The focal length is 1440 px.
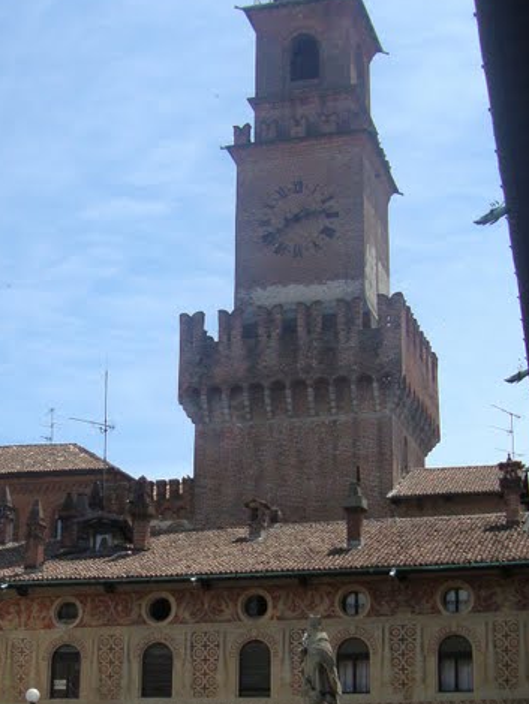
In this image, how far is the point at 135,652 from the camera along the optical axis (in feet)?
136

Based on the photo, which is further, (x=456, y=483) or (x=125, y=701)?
(x=456, y=483)

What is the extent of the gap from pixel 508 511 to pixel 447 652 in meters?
6.09

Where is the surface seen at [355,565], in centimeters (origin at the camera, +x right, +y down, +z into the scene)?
(253, 592, 3976)

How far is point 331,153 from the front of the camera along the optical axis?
211ft

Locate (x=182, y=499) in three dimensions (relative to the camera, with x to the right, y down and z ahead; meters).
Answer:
(-3.45, 6.18, 59.90)

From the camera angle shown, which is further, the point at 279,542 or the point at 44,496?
the point at 44,496

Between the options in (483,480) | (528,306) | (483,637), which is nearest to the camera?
(528,306)

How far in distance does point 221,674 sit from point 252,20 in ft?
123

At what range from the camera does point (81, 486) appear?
60.0 metres

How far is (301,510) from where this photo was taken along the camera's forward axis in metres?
56.5

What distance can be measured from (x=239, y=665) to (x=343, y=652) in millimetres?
3059

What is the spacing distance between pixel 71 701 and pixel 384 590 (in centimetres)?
984

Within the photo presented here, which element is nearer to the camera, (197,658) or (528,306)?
(528,306)

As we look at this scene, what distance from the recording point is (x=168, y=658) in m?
41.3

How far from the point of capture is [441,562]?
39424 millimetres

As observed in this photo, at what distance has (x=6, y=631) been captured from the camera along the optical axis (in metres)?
43.0

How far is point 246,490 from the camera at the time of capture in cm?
5791

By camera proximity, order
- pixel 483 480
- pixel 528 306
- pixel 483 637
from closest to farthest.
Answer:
pixel 528 306 < pixel 483 637 < pixel 483 480

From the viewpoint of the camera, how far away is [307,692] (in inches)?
946

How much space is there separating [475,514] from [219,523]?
13.5 m

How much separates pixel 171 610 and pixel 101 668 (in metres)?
2.73

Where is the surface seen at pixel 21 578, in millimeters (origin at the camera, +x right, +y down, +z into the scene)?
(-7311, 6839, 42821)
